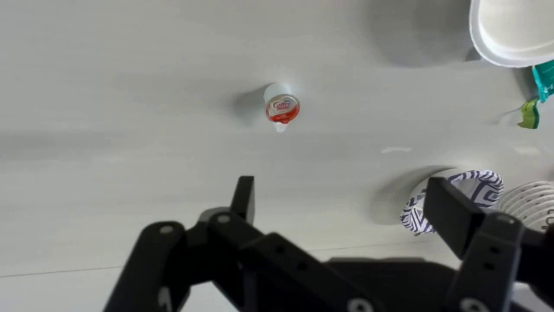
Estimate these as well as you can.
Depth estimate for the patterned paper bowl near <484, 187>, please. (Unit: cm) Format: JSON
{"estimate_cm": 45.0}
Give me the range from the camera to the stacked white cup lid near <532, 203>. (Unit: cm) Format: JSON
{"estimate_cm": 49.0}
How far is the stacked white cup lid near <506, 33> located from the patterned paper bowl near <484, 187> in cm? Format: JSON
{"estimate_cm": 23.8}
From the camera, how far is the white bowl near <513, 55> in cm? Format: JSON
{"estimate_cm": 27.9}
